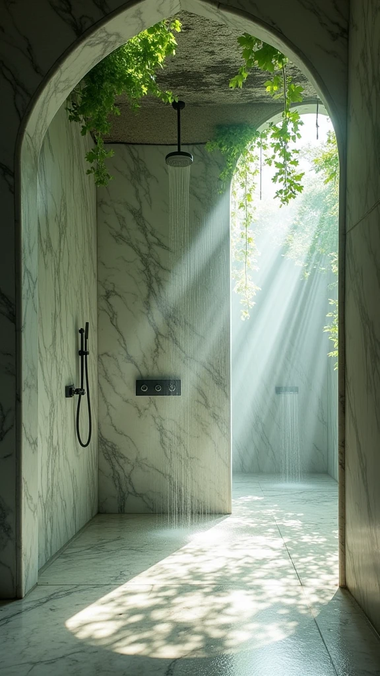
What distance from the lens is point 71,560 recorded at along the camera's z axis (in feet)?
11.1

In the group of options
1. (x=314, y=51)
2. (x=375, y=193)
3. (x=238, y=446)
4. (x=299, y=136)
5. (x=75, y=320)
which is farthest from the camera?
(x=238, y=446)

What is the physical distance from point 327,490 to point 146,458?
184 cm

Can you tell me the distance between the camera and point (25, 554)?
2848 mm

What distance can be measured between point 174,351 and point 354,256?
2.13m

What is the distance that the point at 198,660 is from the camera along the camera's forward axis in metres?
2.17

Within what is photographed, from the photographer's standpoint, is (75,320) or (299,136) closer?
(299,136)

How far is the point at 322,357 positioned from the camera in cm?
657

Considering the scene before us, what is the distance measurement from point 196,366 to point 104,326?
2.50 ft

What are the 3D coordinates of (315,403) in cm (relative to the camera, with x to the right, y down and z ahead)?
(133, 69, 654)

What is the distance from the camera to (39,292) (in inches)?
129

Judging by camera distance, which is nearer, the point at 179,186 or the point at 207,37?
the point at 207,37

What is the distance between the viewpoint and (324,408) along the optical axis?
6.53 metres

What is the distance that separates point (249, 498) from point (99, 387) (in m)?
1.60

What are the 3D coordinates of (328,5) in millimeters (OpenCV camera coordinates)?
(636, -1521, 2822)

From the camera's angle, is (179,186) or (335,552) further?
(179,186)

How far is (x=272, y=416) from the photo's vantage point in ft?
21.5

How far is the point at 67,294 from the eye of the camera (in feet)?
12.6

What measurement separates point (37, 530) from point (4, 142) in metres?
1.87

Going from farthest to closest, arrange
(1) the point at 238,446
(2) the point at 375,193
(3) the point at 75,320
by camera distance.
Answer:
(1) the point at 238,446
(3) the point at 75,320
(2) the point at 375,193

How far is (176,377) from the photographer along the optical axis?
460cm

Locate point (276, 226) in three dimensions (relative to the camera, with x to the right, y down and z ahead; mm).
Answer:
(1006, -1289, 7145)

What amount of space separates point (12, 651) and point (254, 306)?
4.88 metres
